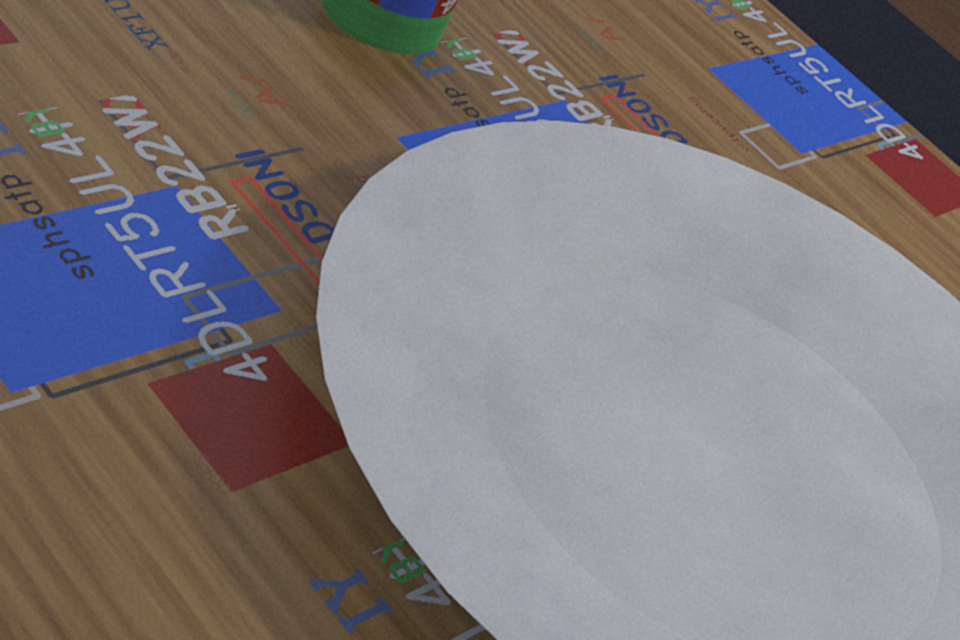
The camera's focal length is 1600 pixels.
What's the distance to the spot at <217, 253> from the camera position (centimeters)?
roughly 43.0 cm
Can you estimate how far the spot at <945, 261> is from the spot at <498, 10> (centimeters)?
roughly 18.5 cm
Compute the depth difference, the spot at <232, 129> minus the spot at <50, 559>. (in centimeters)
roughly 13.2 cm
Depth reading at the spot at <37, 231> (centimeters)?
roughly 41.0 cm
Who's closer to the camera, the spot at <757, 478> or the spot at <945, 261>?
the spot at <757, 478>
Tell me the distance between the camera and the spot at <498, 10>. (in centimeters)
roughly 58.3 cm
Not the pixel distance, the real one: how far is the spot at <757, 478> from the spot at <232, 129> (centimeters)?
roughly 18.2 cm
